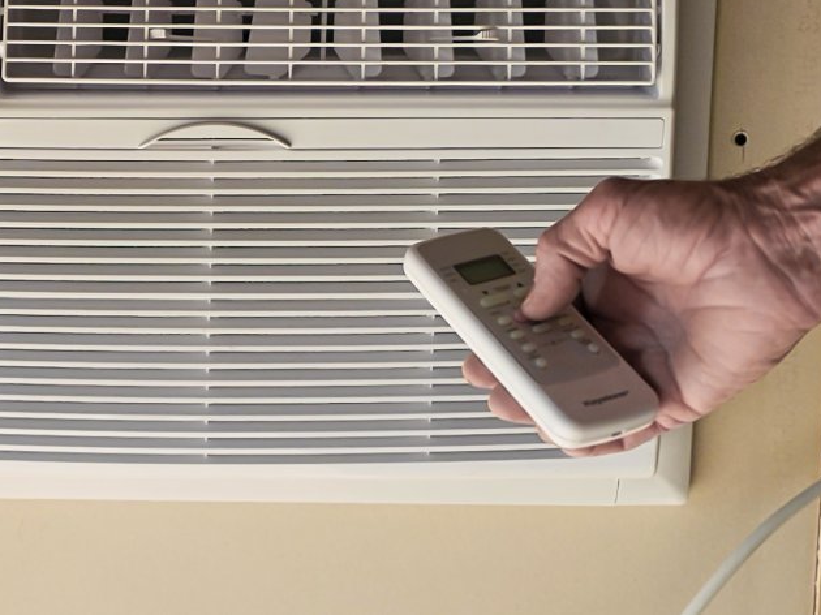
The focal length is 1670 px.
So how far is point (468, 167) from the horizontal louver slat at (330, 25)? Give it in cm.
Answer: About 12.6 cm apart.
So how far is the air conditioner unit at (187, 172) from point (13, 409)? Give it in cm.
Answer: About 19.4 cm apart.
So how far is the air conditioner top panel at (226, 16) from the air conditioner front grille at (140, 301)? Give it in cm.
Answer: About 19.4 cm apart.
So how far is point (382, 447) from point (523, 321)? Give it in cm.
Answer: About 17.8 cm apart.
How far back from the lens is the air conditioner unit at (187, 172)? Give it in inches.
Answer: Somewhere near 42.4 in.
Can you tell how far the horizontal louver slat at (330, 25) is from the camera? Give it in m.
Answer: 1.065 m.
